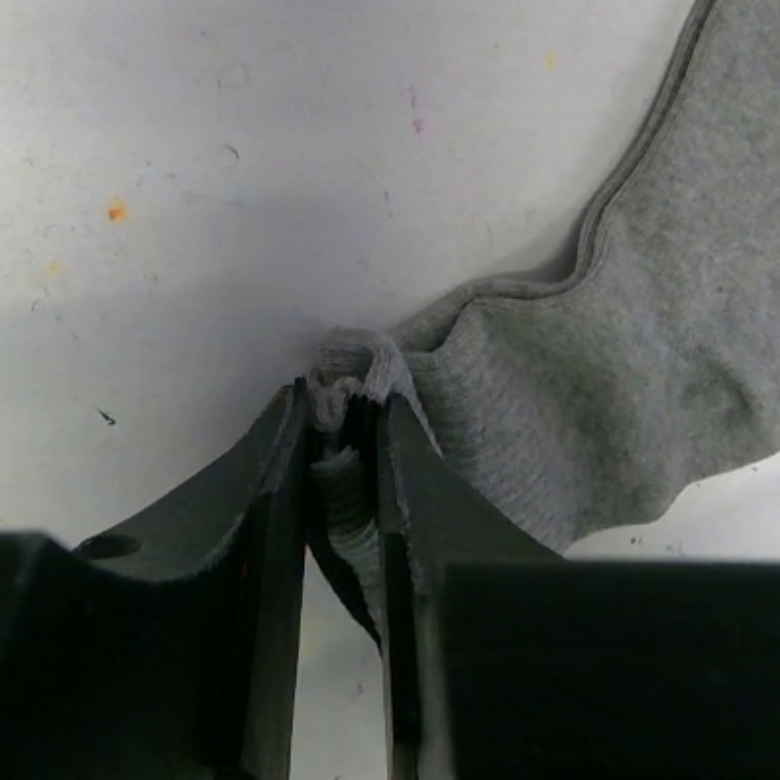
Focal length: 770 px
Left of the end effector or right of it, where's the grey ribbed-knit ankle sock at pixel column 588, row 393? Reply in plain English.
I'm going with right.
